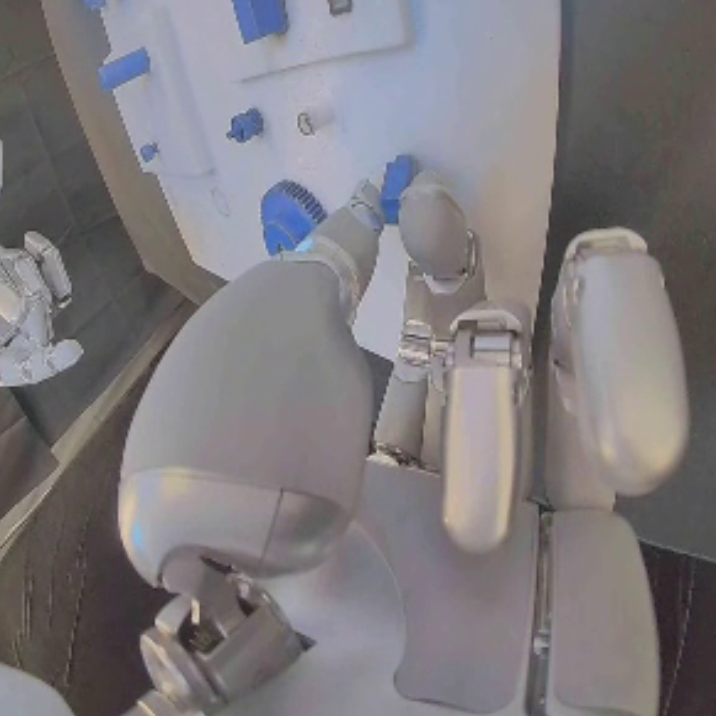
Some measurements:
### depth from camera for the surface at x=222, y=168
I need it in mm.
220 mm

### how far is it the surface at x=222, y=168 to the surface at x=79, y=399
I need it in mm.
1218 mm

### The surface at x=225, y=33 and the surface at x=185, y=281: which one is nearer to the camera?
The surface at x=225, y=33

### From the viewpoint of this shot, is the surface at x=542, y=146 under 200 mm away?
Yes

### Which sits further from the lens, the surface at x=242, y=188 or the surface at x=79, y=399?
The surface at x=79, y=399

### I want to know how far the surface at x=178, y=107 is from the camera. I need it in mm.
187 mm

